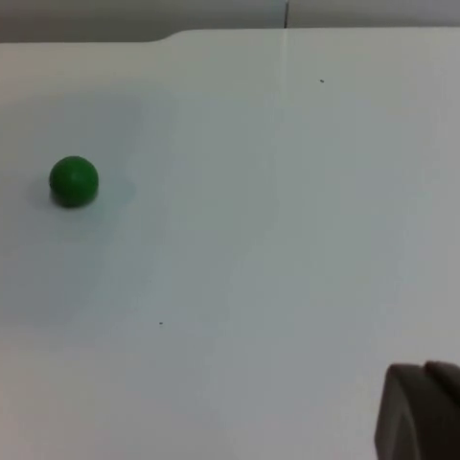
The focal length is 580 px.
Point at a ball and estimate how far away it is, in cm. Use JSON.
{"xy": [75, 181], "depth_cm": 52.0}
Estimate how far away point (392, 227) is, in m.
0.523
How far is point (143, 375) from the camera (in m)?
0.428
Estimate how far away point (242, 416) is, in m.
0.407
